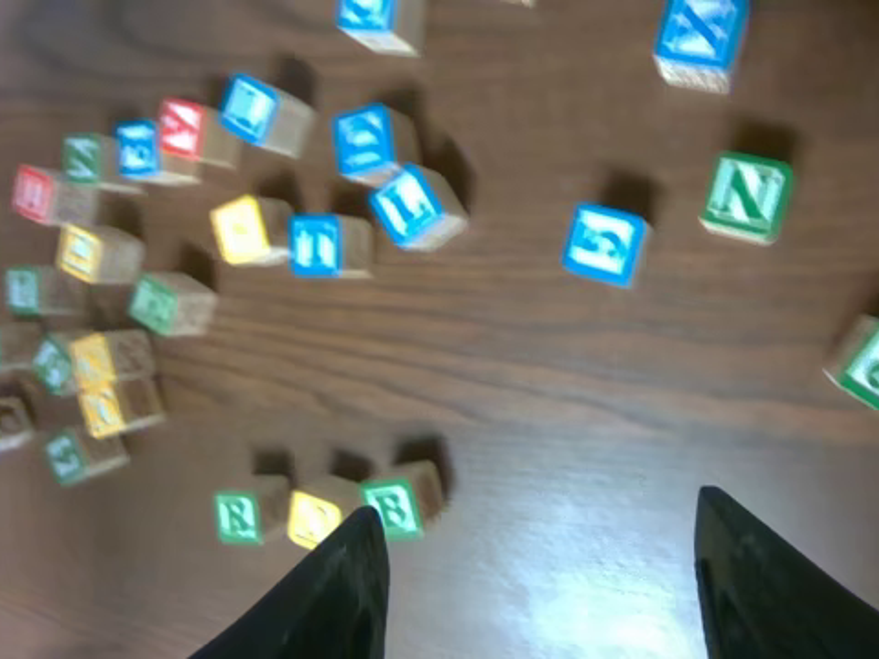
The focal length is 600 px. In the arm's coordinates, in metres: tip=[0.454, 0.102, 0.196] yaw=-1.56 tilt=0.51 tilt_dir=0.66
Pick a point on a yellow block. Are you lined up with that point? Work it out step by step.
Yellow block: at (315, 515)
Going straight down, the gripper lands at: (658, 388)
Gap right in the picture ~ -0.179 m
Gap up in the picture ~ -0.075 m
Picture right, in the arm's axes = (cos(yaw), sin(yaw)) = (cos(-1.56), sin(-1.56)) = (0.011, -1.000)
Picture up, in the arm's axes = (-sin(yaw), cos(yaw)) = (1.000, 0.011)
Move = gap right * picture right + gap up * picture up = -0.179 * (0.011, -1.000) + (-0.075) * (1.000, 0.011) = (-0.077, 0.178) m
Goal = tip + move = (0.454, 0.102) + (-0.077, 0.178) = (0.377, 0.280) m
Distance to move = sqrt((-0.077)**2 + 0.178**2) = 0.194 m
Lined up (within 0.02 m)? 0.194 >= 0.02, so no
